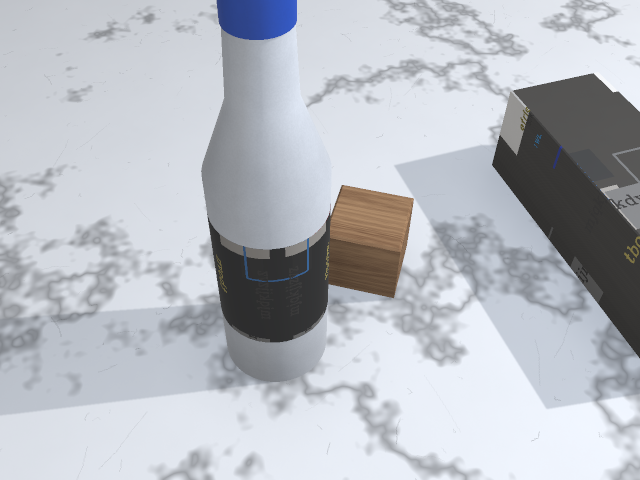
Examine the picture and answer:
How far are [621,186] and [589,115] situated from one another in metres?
0.068

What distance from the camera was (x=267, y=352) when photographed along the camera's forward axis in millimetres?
388

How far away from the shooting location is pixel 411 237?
48.7 cm

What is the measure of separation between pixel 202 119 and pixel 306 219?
281mm

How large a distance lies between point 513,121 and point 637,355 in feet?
0.573

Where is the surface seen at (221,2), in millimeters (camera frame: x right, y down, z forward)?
(-36, -86, 257)

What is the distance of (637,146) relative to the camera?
0.448 meters

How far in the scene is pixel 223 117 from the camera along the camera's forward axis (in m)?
0.298

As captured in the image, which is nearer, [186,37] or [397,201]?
[397,201]

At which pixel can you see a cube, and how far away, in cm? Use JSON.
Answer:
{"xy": [368, 240], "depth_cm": 42.1}

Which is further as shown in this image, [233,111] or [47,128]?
[47,128]

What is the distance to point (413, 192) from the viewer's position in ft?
1.697

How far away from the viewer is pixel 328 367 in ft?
1.367

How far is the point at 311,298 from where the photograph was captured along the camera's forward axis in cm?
36.6

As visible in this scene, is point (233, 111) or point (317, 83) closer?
point (233, 111)

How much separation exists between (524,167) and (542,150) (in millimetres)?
28

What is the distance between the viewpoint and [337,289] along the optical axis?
0.456 m

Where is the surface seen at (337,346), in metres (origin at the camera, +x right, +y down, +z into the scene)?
(0.010, 0.064, 0.427)
